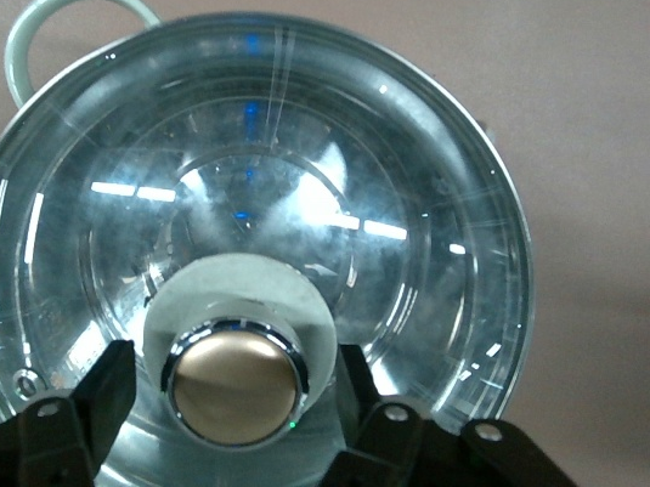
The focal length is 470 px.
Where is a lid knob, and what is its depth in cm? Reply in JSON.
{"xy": [235, 381], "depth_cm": 14.0}
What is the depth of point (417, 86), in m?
0.190
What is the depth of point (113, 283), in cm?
26.2
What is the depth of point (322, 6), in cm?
30.7
